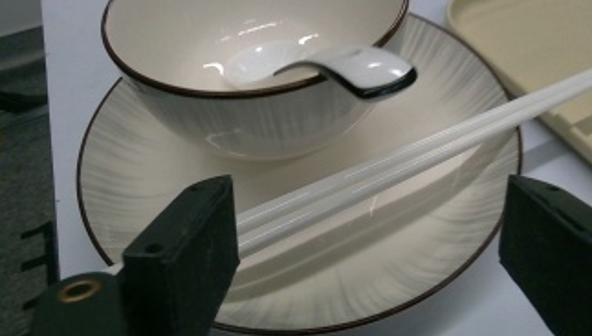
how far apart the chopsticks @ (435, 145) and the white spoon @ (343, 63)
[A] 60 mm
[B] 14 mm
[C] 7 mm
[D] 29 mm
Answer: [A]
I'm trying to figure out if the white spoon @ (343, 63) or the chopsticks @ (435, 145) is closer to the camera. Which?
[A] the chopsticks
[B] the white spoon
Answer: [B]
Is point (116, 85) nearer the camera than point (561, 226) is?
[A] Yes
[B] No
Answer: [B]
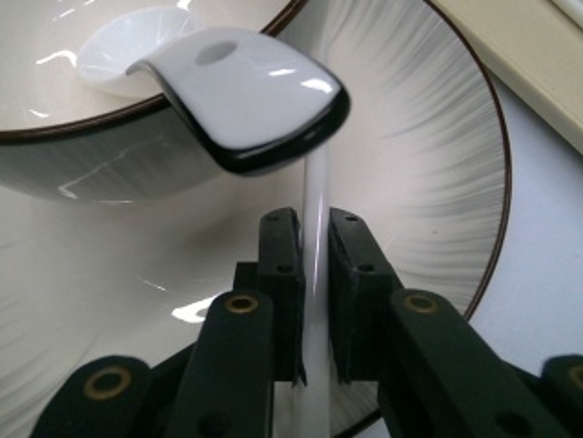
how far apart the bowl @ (19, 156) and the white spoon @ (246, 101)
[A] 11 mm
[B] 47 mm
[C] 23 mm
Answer: [B]
I'm trying to figure out if the bowl @ (19, 156) or the plate @ (438, 165) is closer to the camera. Which?
[A] the plate
[B] the bowl
Answer: [B]
Is point (219, 22) nearer the camera than the white spoon @ (246, 101) is?
[A] No
[B] Yes
Answer: [A]
